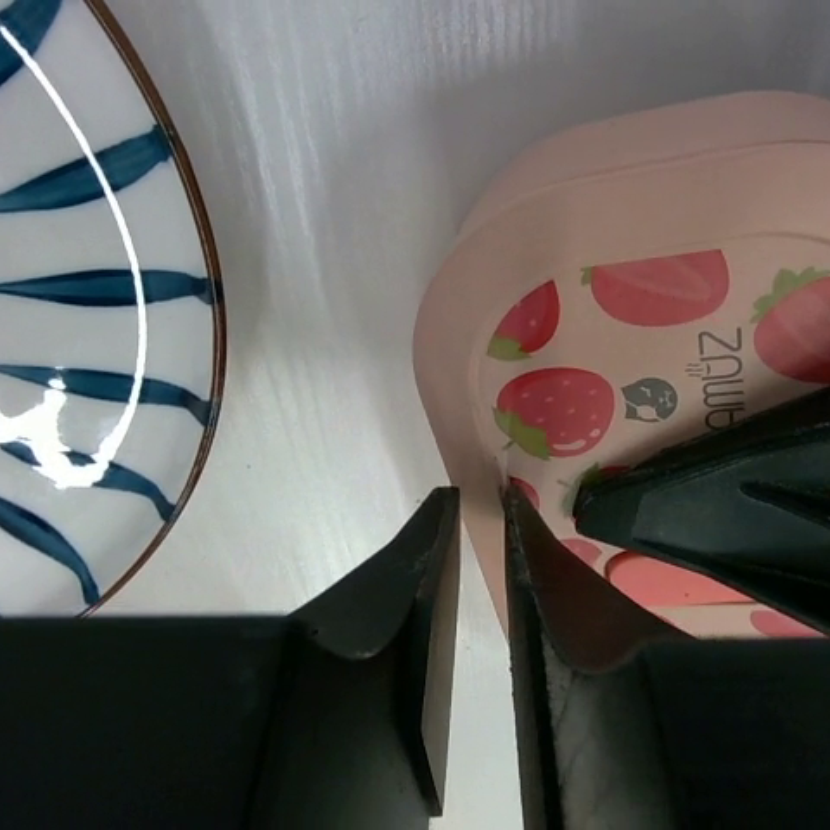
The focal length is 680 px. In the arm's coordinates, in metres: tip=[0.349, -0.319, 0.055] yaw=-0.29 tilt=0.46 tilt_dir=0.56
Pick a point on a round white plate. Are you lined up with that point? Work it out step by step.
Round white plate: pixel (70, 329)
Going straight down, the gripper lands at: (476, 503)
Offset right in the image: about -0.077 m
Offset up in the image: about 0.039 m
Image right, in the arm's axes = (cos(yaw), sin(yaw)) = (cos(-0.29), sin(-0.29)) = (0.958, -0.286)
Image up, in the arm's axes = (-sin(yaw), cos(yaw)) = (0.286, 0.958)
Move = offset right * image right + offset up * image up = -0.077 * (0.958, -0.286) + 0.039 * (0.286, 0.958) = (-0.063, 0.059) m
Target = tip + move = (0.349, -0.319) + (-0.063, 0.059) = (0.286, -0.260) m
Length of the move = sqrt((-0.063)^2 + 0.059^2) = 0.086 m
Lined up (within 0.02 m)? 0.086 >= 0.02, so no
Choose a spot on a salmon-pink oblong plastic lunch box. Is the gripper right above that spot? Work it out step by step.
Salmon-pink oblong plastic lunch box: pixel (689, 267)
Going straight down, the gripper lands at: (476, 503)
Offset right in the image: about 0.031 m
Offset up in the image: about 0.056 m
Image right, in the arm's axes = (cos(yaw), sin(yaw)) = (cos(-0.29), sin(-0.29)) = (0.958, -0.286)
Image up, in the arm's axes = (-sin(yaw), cos(yaw)) = (0.286, 0.958)
Move = offset right * image right + offset up * image up = 0.031 * (0.958, -0.286) + 0.056 * (0.286, 0.958) = (0.046, 0.045) m
Target = tip + move = (0.349, -0.319) + (0.046, 0.045) = (0.395, -0.274) m
Length of the move = sqrt(0.046^2 + 0.045^2) = 0.064 m
Lined up (within 0.02 m)? 0.064 >= 0.02, so no
